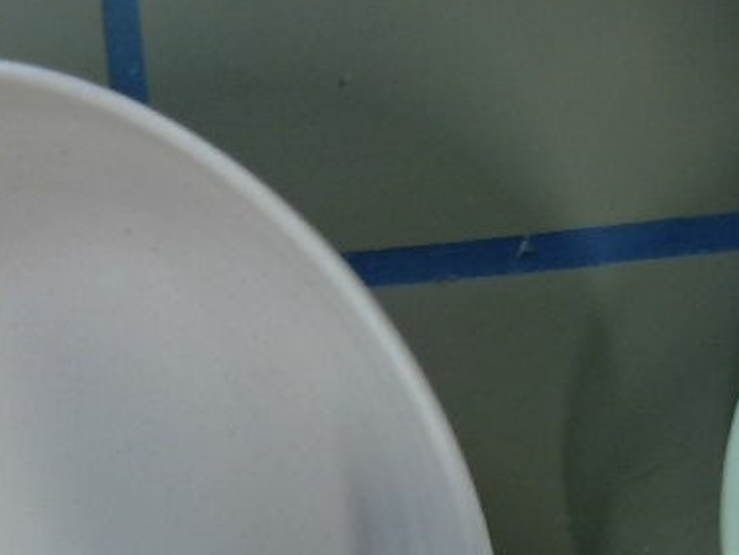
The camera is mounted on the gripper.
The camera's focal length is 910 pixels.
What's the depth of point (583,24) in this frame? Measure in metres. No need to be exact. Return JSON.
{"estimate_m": 0.24}
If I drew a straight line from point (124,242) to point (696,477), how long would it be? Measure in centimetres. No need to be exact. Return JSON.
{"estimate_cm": 16}
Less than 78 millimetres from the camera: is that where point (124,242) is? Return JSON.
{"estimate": false}
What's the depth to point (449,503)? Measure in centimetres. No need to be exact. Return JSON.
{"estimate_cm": 17}
